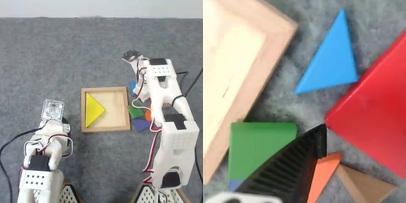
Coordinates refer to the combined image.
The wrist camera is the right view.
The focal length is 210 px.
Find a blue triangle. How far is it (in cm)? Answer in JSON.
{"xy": [328, 61], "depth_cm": 10.1}
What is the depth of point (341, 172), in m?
0.137
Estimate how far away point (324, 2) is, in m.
0.098
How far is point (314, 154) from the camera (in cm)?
10.8
